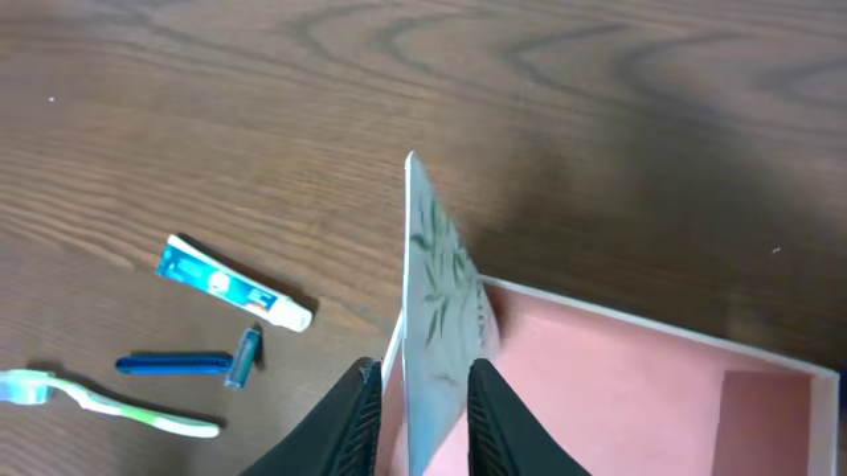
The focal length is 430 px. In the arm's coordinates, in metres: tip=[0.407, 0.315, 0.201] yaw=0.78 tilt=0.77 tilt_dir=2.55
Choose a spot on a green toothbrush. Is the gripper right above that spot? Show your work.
Green toothbrush: at (28, 385)
Going straight down, the gripper lands at: (477, 384)
Error right in the picture: about -0.344 m
Error up in the picture: about -0.005 m
Picture right, in the arm's axes = (cos(yaw), sin(yaw)) = (cos(0.78), sin(0.78)) = (0.711, 0.703)
Picture up, in the arm's axes = (-sin(yaw), cos(yaw)) = (-0.703, 0.711)
Move = error right * picture right + error up * picture up = -0.344 * (0.711, 0.703) + (-0.005) * (-0.703, 0.711) = (-0.241, -0.245) m
Target = tip + move = (0.407, 0.315) + (-0.241, -0.245) = (0.166, 0.070) m
Length of the move = sqrt((-0.241)^2 + (-0.245)^2) = 0.344 m
Lined up (within 0.02 m)? 0.344 >= 0.02, so no
